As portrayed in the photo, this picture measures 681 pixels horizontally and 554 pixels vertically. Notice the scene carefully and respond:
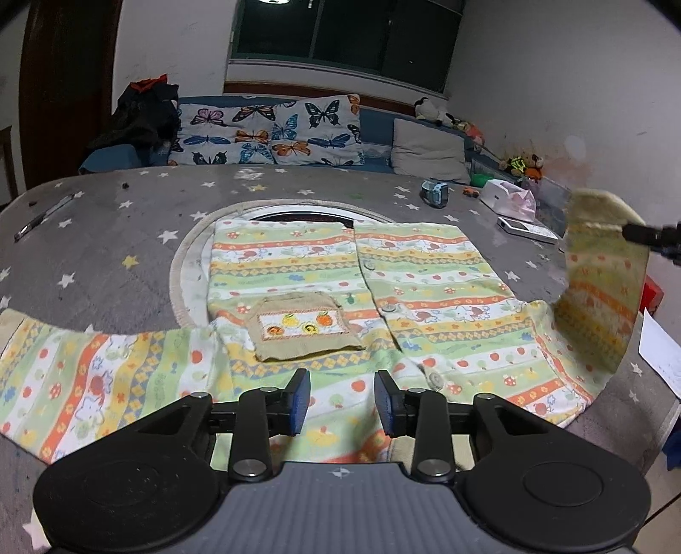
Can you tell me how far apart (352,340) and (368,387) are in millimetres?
56

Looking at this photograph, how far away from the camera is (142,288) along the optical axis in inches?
9.82

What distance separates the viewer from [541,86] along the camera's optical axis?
1.606 m

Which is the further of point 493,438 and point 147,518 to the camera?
point 493,438

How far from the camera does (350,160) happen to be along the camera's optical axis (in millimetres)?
1886

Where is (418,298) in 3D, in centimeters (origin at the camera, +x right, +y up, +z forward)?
(7.6, 0.2, 31.5)

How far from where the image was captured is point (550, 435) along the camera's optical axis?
2.49 inches

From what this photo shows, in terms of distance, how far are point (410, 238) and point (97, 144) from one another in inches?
59.52

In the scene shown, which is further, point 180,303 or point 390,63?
point 390,63

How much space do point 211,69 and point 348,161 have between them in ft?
3.740

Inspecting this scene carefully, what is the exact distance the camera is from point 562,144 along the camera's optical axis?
5.238 feet

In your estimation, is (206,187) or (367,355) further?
(206,187)

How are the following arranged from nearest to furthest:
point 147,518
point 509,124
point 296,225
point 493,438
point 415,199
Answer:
1. point 147,518
2. point 493,438
3. point 296,225
4. point 415,199
5. point 509,124

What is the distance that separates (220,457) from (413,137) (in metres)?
2.284

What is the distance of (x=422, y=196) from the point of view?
0.575 meters

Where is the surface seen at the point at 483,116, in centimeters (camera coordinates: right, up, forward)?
(123.8, 161.4, 224.9)

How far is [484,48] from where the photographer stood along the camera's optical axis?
1.987 m

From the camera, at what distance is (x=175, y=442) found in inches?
2.48

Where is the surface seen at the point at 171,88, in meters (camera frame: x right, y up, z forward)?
(-1.046, 1.294, 1.400)

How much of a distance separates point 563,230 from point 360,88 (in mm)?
1992

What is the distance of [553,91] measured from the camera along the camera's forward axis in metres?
1.515

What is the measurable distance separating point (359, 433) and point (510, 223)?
544mm

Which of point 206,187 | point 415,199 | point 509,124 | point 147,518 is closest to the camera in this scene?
point 147,518
